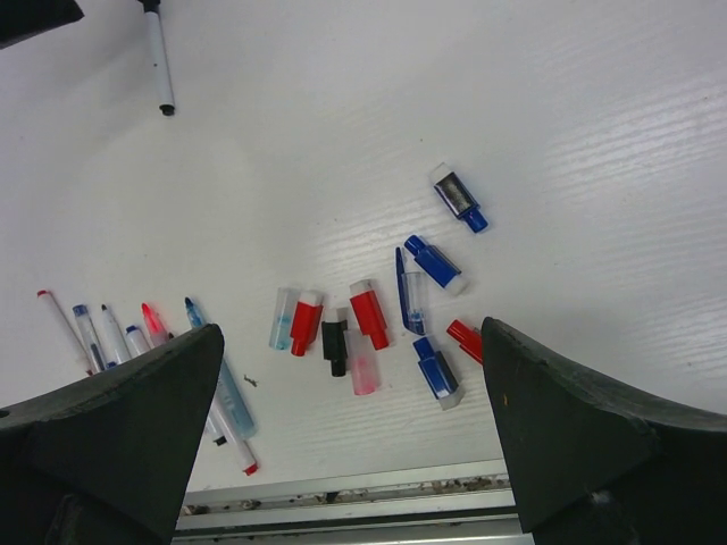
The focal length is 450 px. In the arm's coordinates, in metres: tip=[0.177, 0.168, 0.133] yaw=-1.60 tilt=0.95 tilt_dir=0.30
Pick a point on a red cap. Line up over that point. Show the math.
Red cap: at (466, 335)
Where the gripper would land: (437, 310)
Gap right in the image ≈ 0.017 m
Gap up in the image ≈ -0.012 m
Image right, in the arm's axes = (cos(yaw), sin(yaw)) = (cos(-1.60), sin(-1.60)) = (-0.029, -1.000)
Image up, in the arm's axes = (-sin(yaw), cos(yaw)) = (1.000, -0.029)
Move = gap right * image right + gap up * image up = 0.017 * (-0.029, -1.000) + (-0.012) * (1.000, -0.029) = (-0.012, -0.017) m
Target = tip + move = (0.177, 0.168) + (-0.012, -0.017) = (0.165, 0.151) m
Length of the move = sqrt((-0.012)^2 + (-0.017)^2) = 0.021 m
Lined up before moving (within 0.02 m)? 0.021 >= 0.02, so no
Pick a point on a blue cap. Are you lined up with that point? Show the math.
Blue cap: at (475, 220)
Where the gripper would land: (437, 310)
Gap right in the image ≈ 0.024 m
Gap up in the image ≈ 0.048 m
Image right, in the arm's axes = (cos(yaw), sin(yaw)) = (cos(-1.60), sin(-1.60)) = (-0.029, -1.000)
Image up, in the arm's axes = (-sin(yaw), cos(yaw)) = (1.000, -0.029)
Move = gap right * image right + gap up * image up = 0.024 * (-0.029, -1.000) + 0.048 * (1.000, -0.029) = (0.047, -0.025) m
Target = tip + move = (0.177, 0.168) + (0.047, -0.025) = (0.224, 0.143) m
Length of the move = sqrt(0.047^2 + (-0.025)^2) = 0.053 m
Lined up (within 0.02 m)? 0.053 >= 0.02, so no
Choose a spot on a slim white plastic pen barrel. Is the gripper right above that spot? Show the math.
Slim white plastic pen barrel: at (61, 326)
Where the gripper would land: (437, 310)
Gap right in the image ≈ -0.319 m
Gap up in the image ≈ -0.020 m
Image right, in the arm's axes = (cos(yaw), sin(yaw)) = (cos(-1.60), sin(-1.60)) = (-0.029, -1.000)
Image up, in the arm's axes = (-sin(yaw), cos(yaw)) = (1.000, -0.029)
Move = gap right * image right + gap up * image up = -0.319 * (-0.029, -1.000) + (-0.020) * (1.000, -0.029) = (-0.011, 0.320) m
Target = tip + move = (0.177, 0.168) + (-0.011, 0.320) = (0.166, 0.488) m
Length of the move = sqrt((-0.011)^2 + 0.320^2) = 0.320 m
Lined up (within 0.02 m)? 0.320 >= 0.02, so no
